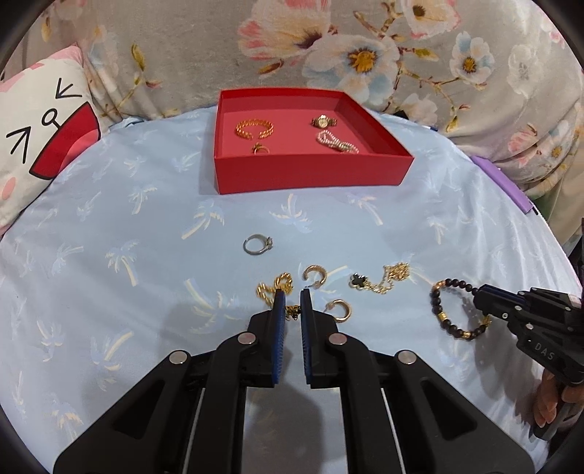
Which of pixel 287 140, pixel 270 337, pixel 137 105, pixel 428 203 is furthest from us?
pixel 137 105

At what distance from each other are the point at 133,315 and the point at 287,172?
196mm

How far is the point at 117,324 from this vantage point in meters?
0.12

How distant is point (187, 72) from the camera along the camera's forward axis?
0.34 metres

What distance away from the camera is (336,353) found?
0.227 ft

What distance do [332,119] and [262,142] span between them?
0.14 m

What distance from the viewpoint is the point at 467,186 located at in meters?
0.34

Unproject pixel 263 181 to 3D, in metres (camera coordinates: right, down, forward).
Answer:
(-0.030, -0.059, 0.231)

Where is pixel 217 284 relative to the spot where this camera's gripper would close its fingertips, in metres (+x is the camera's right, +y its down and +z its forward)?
(-0.056, 0.001, 0.028)

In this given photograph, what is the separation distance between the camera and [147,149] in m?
0.28

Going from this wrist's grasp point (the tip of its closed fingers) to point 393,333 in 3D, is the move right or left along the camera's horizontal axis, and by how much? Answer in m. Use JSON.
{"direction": "right", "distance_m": 0.075}

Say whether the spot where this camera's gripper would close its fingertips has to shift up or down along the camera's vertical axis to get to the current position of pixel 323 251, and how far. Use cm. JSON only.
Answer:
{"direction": "up", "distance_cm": 2.2}

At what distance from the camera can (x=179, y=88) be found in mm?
362

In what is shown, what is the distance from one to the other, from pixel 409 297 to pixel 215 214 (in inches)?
7.65

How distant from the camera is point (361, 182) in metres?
0.26

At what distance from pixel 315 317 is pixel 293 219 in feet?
0.44

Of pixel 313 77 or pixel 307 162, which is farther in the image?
pixel 313 77

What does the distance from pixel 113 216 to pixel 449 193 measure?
0.48 metres

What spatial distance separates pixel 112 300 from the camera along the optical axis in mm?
130

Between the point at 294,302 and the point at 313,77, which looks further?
the point at 313,77

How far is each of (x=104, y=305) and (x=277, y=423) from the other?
15.2 cm

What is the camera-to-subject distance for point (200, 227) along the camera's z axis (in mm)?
196

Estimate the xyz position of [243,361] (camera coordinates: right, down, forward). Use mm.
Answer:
(-17, 43, 67)

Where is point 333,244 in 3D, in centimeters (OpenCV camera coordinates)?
(3.7, 0.7, 20.0)

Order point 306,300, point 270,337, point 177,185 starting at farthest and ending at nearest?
1. point 177,185
2. point 306,300
3. point 270,337

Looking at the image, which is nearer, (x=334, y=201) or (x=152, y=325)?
(x=152, y=325)

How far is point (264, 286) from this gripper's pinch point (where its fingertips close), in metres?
0.04
